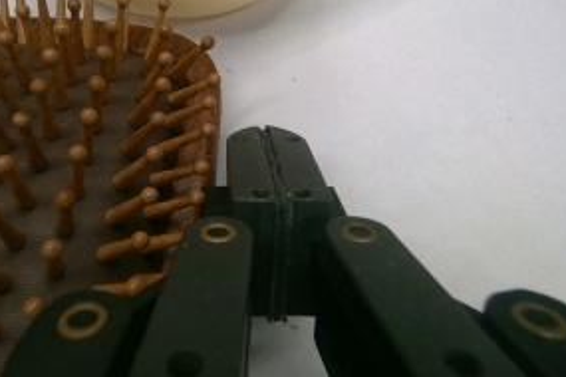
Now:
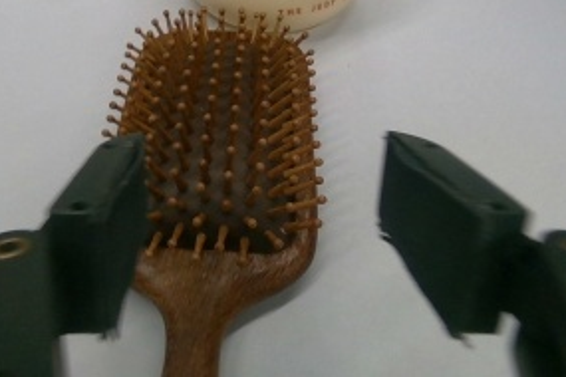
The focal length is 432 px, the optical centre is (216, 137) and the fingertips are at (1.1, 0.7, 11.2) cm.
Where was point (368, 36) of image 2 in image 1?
[330, 27]
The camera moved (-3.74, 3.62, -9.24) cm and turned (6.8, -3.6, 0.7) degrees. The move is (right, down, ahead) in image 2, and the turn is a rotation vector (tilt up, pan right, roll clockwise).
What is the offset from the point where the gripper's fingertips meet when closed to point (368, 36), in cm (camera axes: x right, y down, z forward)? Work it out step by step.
Match in image 1: (330, 27)
Lens distortion: small
Corrected for the turn = (330, 27) rotated by (-6.8, 3.6, -0.7) degrees = (356, 77)
Shift in y = 77 - 36 = 41 px
Pixels from centre = 77 - 137 = -60 px
Depth = (focal length * move down - pixels from centre * move ahead) / shift = (432 * 3.62 - (-60) * (-9.24)) / 41 = (1563.84 - 554.4) / 41 = 1009.44 / 41 = 24.6 cm
Right of the camera = (x - centre x) * depth / focal length = (368 - 216) * 24.6 / 432 = 8.7 cm
Down from the camera = (y - centre y) * depth / focal length = (36 - 137) * 24.6 / 432 = -5.8 cm
Offset = (right, down, depth) - fingertips = (8.7, -5.8, 24.6) - (1.1, 0.7, 11.2) = (7.6, -6.5, 13.4) cm
If I closed now, would that point be between the fingertips? no
